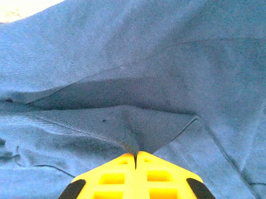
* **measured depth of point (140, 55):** 10.7 centimeters
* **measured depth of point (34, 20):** 9.9 centimeters
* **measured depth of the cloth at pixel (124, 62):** 10.9 centimeters
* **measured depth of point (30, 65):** 10.2 centimeters
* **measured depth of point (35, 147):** 12.1 centimeters
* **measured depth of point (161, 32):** 10.1 centimeters
